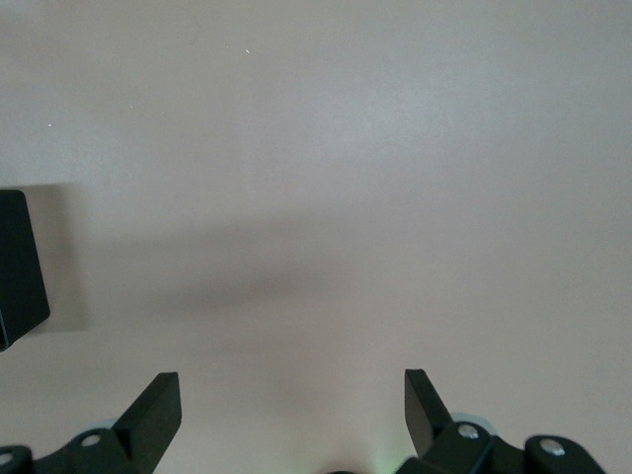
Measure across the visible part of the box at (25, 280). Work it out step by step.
Actual span ≈ 22.3 cm
Opposite edges: (25, 196), (25, 334)
Span in pixels = 334 - 196 = 138 px
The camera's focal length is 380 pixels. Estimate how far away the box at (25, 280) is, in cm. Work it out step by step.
Distance from the camera = focal length · actual span / span in pixels = 380 · 22.3 / 138 = 61.4 cm
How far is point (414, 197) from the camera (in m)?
0.607
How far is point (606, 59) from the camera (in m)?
0.557
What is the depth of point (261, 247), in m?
0.631
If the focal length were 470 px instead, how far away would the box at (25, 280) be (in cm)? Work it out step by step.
Distance from the camera = focal length · actual span / span in pixels = 470 · 22.3 / 138 = 75.9 cm
